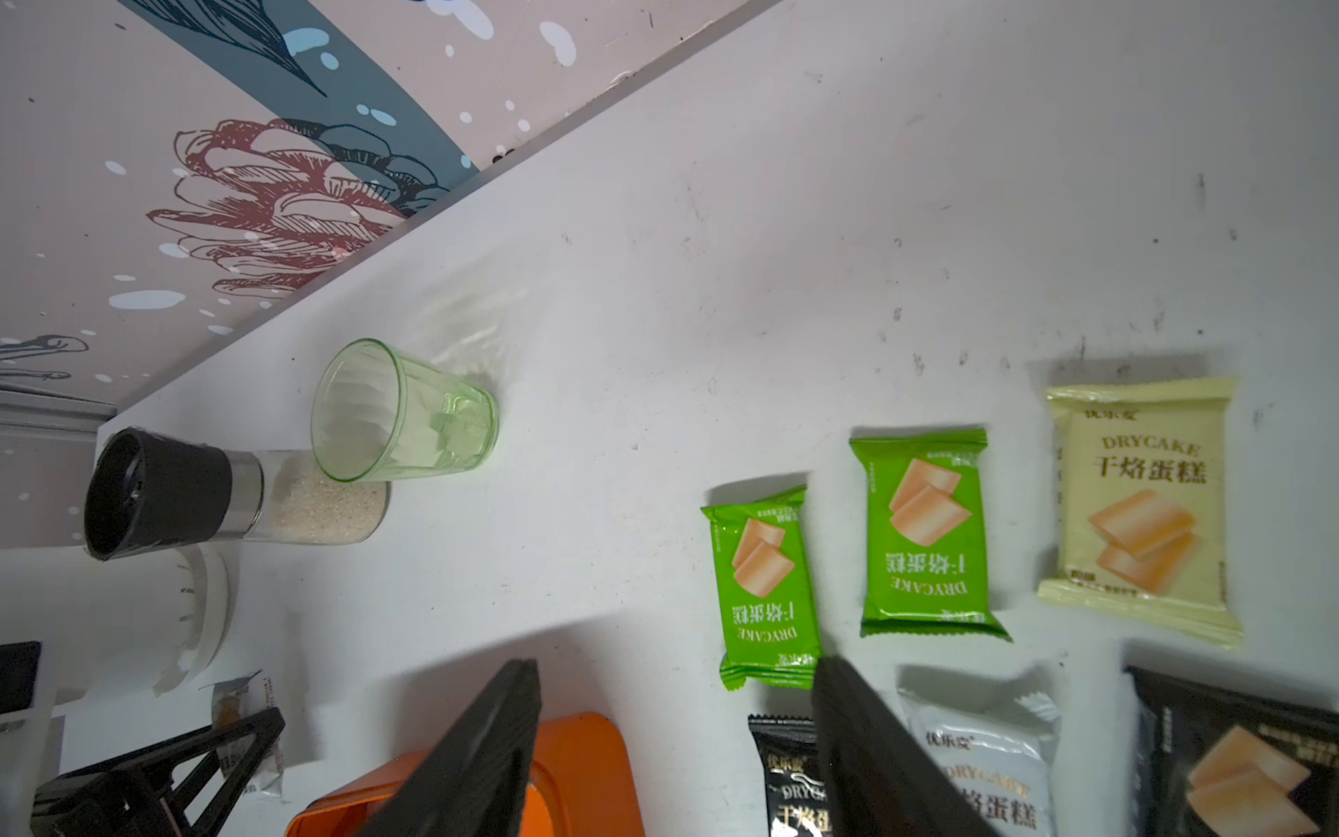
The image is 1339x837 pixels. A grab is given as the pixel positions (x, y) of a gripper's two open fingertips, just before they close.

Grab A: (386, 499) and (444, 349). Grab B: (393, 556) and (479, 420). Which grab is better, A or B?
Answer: A

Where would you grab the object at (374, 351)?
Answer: [[395, 499], [430, 344]]

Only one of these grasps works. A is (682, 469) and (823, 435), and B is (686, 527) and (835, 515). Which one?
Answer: B

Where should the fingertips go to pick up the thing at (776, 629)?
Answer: [[702, 588], [838, 580]]

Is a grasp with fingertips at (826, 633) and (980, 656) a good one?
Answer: No

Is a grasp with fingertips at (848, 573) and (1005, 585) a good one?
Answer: Yes

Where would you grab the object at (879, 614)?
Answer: [[840, 529], [1010, 533]]

